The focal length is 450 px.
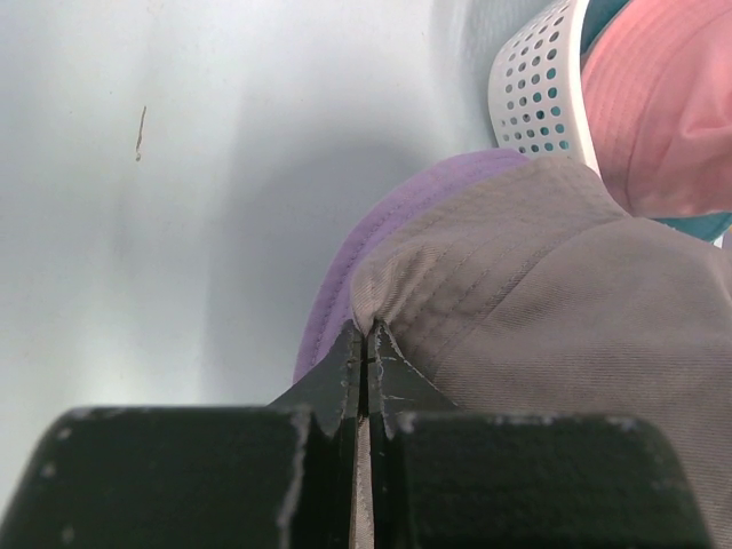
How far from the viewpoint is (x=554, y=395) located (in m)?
0.122

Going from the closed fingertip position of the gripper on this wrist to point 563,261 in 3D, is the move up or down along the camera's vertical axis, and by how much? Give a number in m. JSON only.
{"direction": "up", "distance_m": 0.023}

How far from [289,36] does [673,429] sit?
0.254 m

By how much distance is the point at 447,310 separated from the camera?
142 millimetres

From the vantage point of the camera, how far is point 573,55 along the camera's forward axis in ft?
0.877

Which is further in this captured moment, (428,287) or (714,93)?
(714,93)

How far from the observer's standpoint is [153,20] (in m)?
0.209

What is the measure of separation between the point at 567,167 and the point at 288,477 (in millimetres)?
187

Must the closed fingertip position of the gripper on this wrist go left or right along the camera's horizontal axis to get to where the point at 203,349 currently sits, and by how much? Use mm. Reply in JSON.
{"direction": "left", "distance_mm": 86}

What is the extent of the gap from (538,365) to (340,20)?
0.787ft

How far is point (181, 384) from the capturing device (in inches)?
8.98

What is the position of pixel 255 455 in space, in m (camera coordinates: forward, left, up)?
(0.032, 0.008, -0.013)

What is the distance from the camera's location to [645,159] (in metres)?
0.323

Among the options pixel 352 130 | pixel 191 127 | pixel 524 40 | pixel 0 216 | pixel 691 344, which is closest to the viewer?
pixel 691 344

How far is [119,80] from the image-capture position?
202 mm

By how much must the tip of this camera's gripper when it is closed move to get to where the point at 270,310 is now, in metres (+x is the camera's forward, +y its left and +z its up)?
(0.106, 0.055, -0.001)

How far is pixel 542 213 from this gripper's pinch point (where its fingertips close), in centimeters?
8.0

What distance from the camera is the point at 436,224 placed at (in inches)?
6.27

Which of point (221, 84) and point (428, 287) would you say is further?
point (221, 84)

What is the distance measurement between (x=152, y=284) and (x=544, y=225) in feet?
0.588

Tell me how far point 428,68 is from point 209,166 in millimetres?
176

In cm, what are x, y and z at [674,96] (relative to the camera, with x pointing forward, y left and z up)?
(30.8, -21.2, 12.6)

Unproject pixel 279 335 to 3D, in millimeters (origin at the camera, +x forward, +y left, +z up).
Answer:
(260, 52, -33)

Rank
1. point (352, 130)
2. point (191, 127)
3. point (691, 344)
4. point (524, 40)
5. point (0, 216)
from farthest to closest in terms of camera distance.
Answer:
point (524, 40) → point (352, 130) → point (191, 127) → point (0, 216) → point (691, 344)

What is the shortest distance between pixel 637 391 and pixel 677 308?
0.031 m

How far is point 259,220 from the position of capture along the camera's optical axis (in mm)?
247
